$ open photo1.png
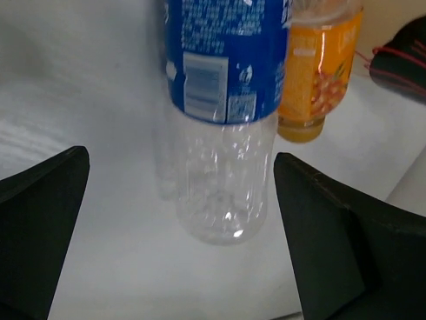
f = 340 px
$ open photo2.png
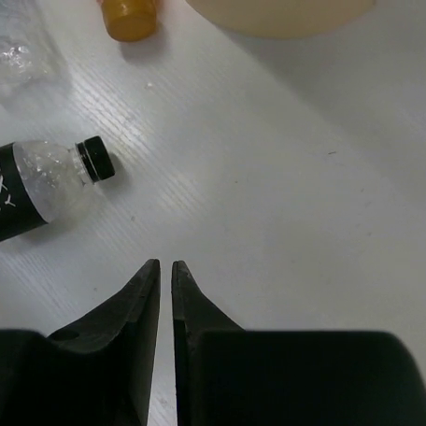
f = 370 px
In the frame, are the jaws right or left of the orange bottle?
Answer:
right
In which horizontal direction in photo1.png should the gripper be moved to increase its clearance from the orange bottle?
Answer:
left
